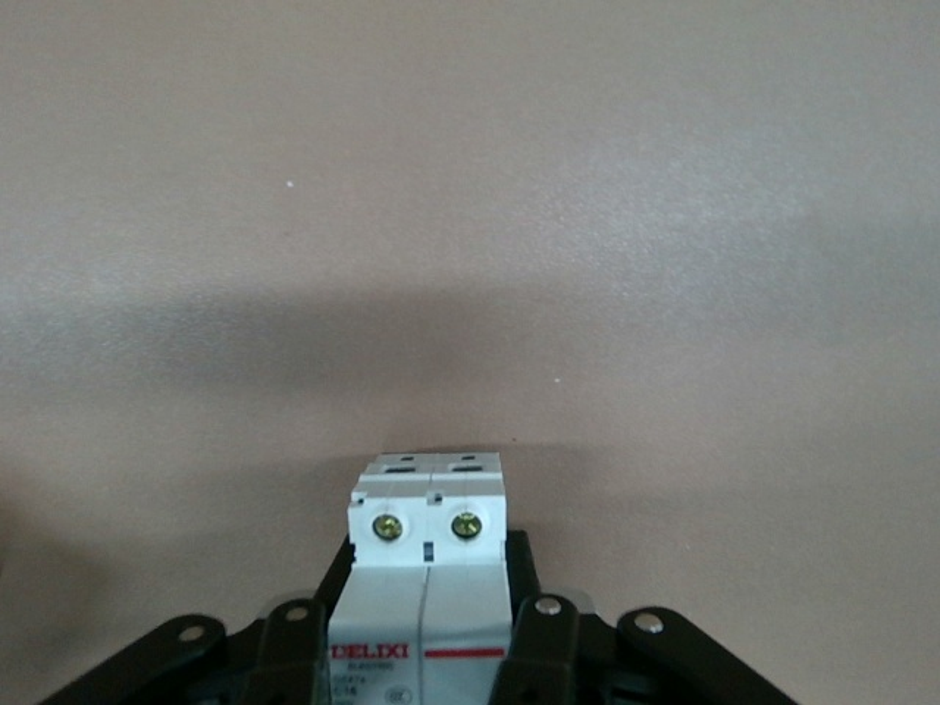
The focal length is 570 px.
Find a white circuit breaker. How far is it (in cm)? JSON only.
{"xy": [422, 617], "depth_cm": 11.3}
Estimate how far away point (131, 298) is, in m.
0.17
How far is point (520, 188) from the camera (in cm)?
15.9
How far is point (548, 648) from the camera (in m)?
0.10
